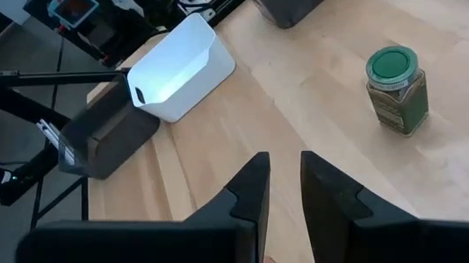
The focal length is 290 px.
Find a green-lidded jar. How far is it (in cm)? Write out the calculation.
Pixel: (397, 86)
Edges: (369, 93), (426, 88)
Apparent size = √((426 - 369)² + (93 - 88)²) = 57 px
True size ≈ 5.3 cm
Distance = focal length × true size / apparent size = 290 × 5.3 / 57 = 27.0 cm
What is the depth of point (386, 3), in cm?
43.7
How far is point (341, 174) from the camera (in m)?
0.083
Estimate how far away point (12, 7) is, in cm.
441.0
